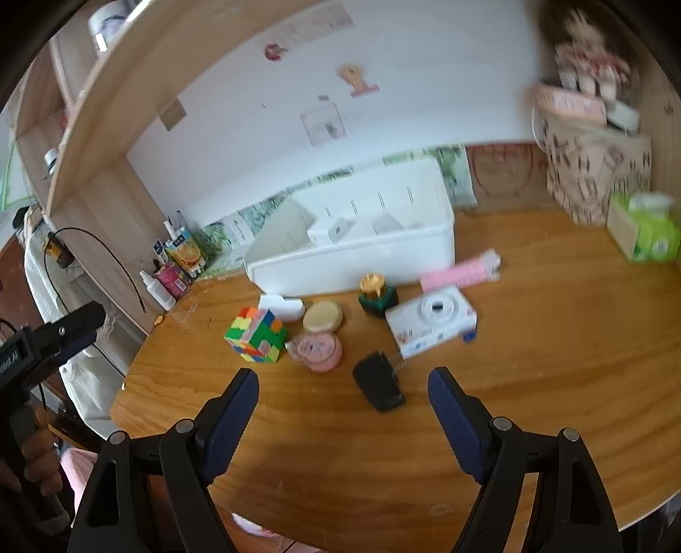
[request] What's the distance from my viewpoint to pixel (x=356, y=83)? Measure in inches. Roughly is fine. Answer in JSON.
[reply] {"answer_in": 13}
[request] Range to pixel (x=416, y=508)? Measure in inches. Roughly is fine. Answer in JSON.
[reply] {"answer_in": 6}
[request] Judge whether pixel (x=370, y=240) lies more than 20 inches away from the camera. Answer in JSON.
[reply] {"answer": false}
[request] the depth at pixel (x=264, y=360)? Measure in inches. Roughly is fine. Answer in JSON.
[reply] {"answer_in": 13}
[request] dist pixel (x=313, y=510) to pixel (x=356, y=83)? Measure in inches. Roughly is fine. Answer in JSON.
[reply] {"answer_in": 23}
[request] Camera distance of pixel (x=313, y=510)? Measure in inches. Roughly is fine. Answer in JSON.
[reply] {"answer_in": 7}
